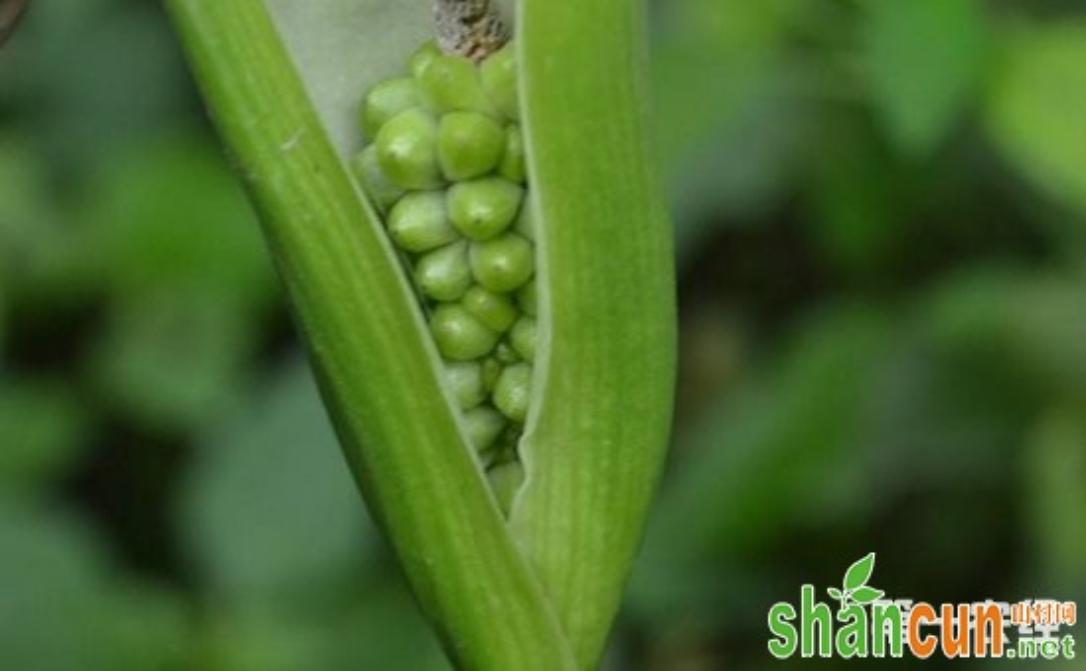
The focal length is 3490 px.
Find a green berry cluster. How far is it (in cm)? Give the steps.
Position in the image: (461, 225)
Endpoints: (429, 44), (504, 474)
Span in the image = √((504 − 429)² + (474 − 44)²) = 436 px
True span ≈ 2.9 cm
Distance from the camera = focal length × true span / span in the image = 3490 × 2.9 / 436 = 23.2 cm
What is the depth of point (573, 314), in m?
0.23
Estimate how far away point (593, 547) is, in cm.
23.8
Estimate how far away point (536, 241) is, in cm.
23.0
